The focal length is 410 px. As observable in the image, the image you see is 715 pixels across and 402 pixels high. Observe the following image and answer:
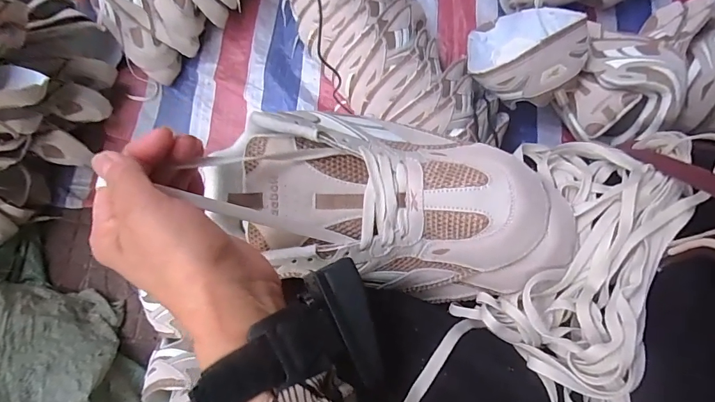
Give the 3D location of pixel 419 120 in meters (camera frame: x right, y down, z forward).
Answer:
(0.100, -0.129, 0.651)

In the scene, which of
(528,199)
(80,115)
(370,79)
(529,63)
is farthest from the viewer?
(80,115)

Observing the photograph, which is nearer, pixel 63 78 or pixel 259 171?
pixel 259 171

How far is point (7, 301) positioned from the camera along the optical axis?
0.64 m

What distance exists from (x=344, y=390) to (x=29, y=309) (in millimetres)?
701

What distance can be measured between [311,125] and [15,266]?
735 millimetres

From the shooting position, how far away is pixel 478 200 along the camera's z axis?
268mm

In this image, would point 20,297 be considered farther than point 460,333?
Yes

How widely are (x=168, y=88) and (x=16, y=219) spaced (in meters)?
0.36

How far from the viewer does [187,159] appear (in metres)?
0.24

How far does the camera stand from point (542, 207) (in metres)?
0.27

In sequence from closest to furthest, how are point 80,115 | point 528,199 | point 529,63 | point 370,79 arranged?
point 528,199 → point 529,63 → point 370,79 → point 80,115

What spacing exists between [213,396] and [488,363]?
183mm

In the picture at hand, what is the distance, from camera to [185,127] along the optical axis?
2.855ft

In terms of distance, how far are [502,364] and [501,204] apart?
11.0 centimetres

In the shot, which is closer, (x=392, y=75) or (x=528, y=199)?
(x=528, y=199)

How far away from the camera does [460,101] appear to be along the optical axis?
66.2cm

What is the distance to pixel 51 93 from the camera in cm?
75.9

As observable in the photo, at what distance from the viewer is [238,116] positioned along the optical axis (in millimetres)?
847

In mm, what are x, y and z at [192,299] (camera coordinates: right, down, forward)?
(-75, 44, 184)

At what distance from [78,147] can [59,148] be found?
0.03m

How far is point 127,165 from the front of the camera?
0.696 feet

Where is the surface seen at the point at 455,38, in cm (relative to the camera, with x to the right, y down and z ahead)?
(20.3, -33.8, 84.9)
